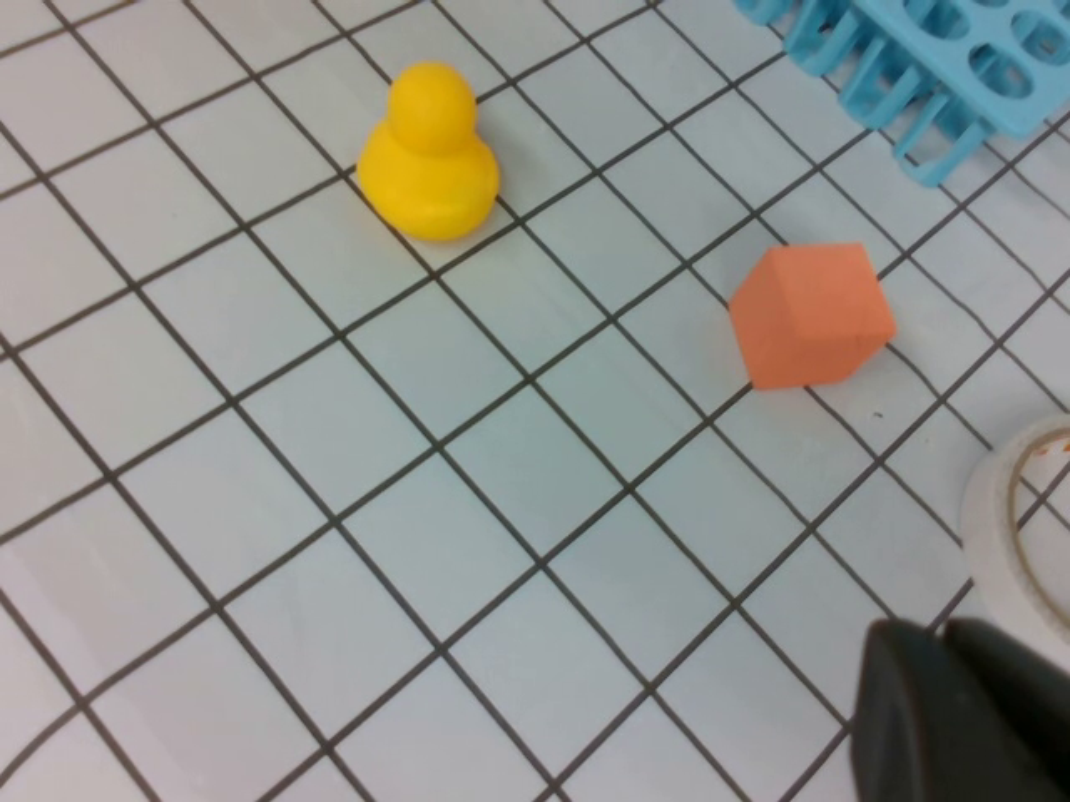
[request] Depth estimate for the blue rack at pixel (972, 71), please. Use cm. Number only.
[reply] 39.5
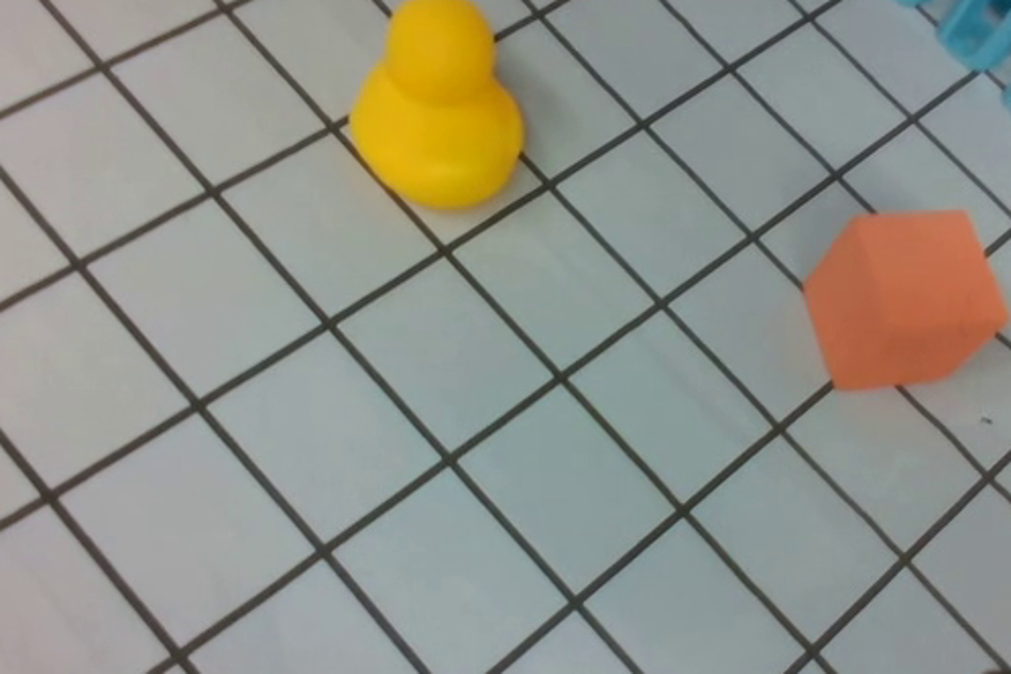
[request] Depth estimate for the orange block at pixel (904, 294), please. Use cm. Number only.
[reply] 32.9
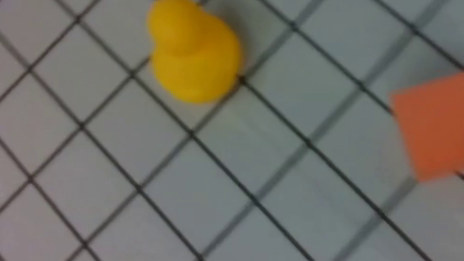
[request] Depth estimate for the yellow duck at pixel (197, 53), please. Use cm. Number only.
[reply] 28.9
